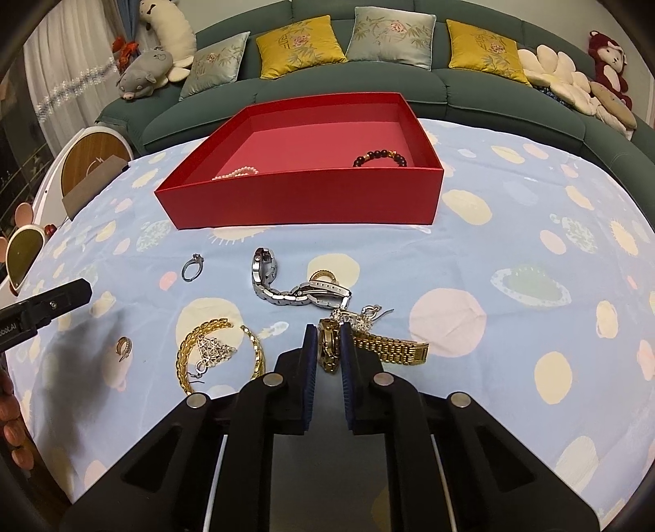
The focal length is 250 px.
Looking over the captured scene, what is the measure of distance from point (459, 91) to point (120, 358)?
3.420ft

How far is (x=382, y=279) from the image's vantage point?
0.512 ft

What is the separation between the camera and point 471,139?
0.918ft

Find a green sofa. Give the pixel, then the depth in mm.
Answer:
(470, 88), 619 mm

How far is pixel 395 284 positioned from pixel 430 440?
0.358 ft

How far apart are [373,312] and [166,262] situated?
183 mm

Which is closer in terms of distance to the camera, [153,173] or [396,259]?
[396,259]

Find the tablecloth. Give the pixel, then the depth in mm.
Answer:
(511,229), 169 mm

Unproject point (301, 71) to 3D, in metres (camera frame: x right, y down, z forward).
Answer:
(-0.110, -0.830, 0.839)

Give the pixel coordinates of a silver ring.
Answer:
(192, 268)

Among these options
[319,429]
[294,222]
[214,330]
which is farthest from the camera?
[294,222]

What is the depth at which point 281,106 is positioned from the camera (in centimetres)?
32.4

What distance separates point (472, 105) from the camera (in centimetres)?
63.0

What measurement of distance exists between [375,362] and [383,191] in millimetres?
116

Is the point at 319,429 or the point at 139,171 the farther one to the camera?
the point at 139,171

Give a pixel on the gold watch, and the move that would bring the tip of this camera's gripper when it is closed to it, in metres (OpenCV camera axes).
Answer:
(329, 347), offset (0.000, 0.006, -0.004)

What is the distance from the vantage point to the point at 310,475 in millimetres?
89

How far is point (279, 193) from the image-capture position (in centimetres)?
17.5

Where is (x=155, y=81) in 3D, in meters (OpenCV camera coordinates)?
(-0.924, -0.987, 0.830)

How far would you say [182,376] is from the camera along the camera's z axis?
127 mm

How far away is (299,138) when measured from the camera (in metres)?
0.314

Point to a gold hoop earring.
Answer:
[123,347]

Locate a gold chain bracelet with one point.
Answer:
[188, 346]
